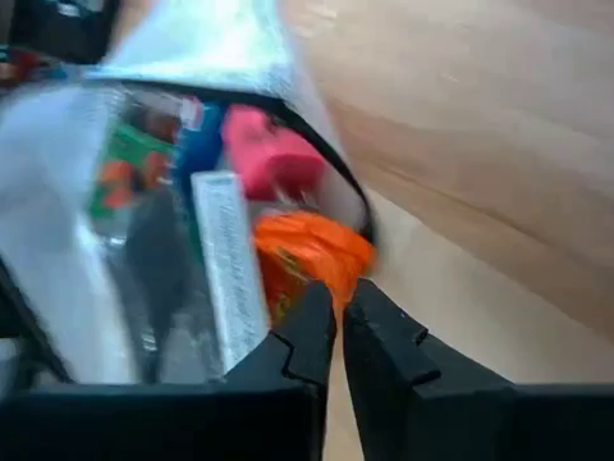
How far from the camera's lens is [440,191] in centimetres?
14.9

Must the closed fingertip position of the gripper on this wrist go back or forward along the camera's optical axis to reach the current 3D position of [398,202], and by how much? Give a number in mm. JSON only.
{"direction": "forward", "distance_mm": 52}

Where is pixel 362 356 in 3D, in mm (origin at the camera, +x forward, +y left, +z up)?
(85, -11, -26)

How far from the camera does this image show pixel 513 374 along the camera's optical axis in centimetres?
12.5

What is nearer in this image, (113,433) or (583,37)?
(113,433)

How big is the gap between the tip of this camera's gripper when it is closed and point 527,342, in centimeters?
6.0

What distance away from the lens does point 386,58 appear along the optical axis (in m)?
0.171

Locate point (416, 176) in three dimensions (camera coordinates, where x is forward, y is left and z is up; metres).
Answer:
(0.156, -0.041, 0.020)

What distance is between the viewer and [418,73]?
159 mm

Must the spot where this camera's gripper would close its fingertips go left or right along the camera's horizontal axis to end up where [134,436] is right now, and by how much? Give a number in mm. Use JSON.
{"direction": "left", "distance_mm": 24}

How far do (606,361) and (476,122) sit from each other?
0.264 ft

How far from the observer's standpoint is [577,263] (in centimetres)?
11.5

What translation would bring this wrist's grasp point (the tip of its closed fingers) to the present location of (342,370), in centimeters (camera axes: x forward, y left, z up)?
(6.7, -0.6, -4.1)

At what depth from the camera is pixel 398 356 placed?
0.066 metres

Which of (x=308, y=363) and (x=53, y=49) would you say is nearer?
(x=308, y=363)

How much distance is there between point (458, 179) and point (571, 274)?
0.151 feet

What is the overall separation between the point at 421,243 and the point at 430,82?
0.060 m

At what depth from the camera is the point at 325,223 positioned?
0.558ft

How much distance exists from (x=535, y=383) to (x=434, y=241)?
0.176ft

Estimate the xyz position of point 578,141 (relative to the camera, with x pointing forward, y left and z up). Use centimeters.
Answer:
(11.7, -7.7, 2.5)

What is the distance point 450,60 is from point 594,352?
104 mm

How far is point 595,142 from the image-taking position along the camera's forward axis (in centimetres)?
11.4

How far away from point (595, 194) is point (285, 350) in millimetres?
99

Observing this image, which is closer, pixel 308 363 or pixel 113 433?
pixel 113 433

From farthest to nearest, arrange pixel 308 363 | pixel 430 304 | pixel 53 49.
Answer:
pixel 53 49
pixel 430 304
pixel 308 363

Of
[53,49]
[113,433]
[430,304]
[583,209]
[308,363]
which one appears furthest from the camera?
[53,49]

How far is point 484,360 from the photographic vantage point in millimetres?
133
